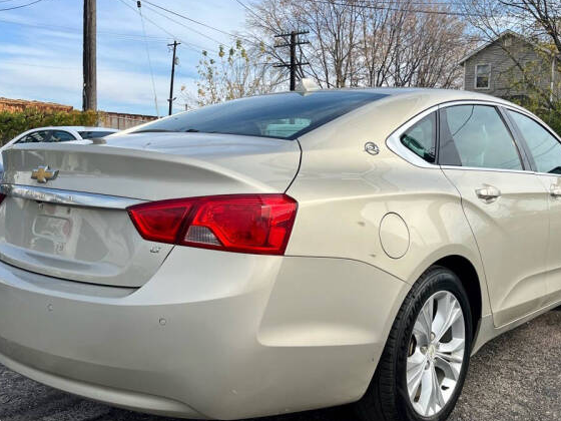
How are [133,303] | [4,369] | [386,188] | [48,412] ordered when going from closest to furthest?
[133,303] → [386,188] → [48,412] → [4,369]

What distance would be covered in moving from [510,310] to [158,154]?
6.70ft

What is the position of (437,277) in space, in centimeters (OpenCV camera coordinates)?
(64, 27, 264)

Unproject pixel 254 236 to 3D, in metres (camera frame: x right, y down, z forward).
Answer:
(-0.08, 0.08, 2.09)

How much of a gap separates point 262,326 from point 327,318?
265 millimetres

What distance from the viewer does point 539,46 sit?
2325cm

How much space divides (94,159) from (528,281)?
7.72ft

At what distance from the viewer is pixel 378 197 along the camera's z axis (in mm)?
2420

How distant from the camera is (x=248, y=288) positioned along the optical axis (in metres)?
2.05

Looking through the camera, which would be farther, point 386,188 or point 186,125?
point 186,125

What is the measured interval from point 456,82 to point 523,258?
3673 cm

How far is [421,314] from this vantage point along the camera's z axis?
261 cm

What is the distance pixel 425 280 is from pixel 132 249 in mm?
1139

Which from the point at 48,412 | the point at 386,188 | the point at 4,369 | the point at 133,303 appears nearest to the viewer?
the point at 133,303

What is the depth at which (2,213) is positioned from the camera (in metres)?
2.76

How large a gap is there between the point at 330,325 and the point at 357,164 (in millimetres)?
635

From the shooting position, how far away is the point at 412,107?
9.76 ft

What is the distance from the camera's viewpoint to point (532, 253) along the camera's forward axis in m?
3.48

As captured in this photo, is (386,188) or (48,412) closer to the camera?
(386,188)

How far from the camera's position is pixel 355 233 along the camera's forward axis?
230cm

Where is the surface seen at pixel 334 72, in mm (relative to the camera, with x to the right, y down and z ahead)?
(3088, -7914, 37668)

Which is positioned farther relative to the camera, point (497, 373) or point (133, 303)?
point (497, 373)

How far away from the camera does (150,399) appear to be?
2.16 metres
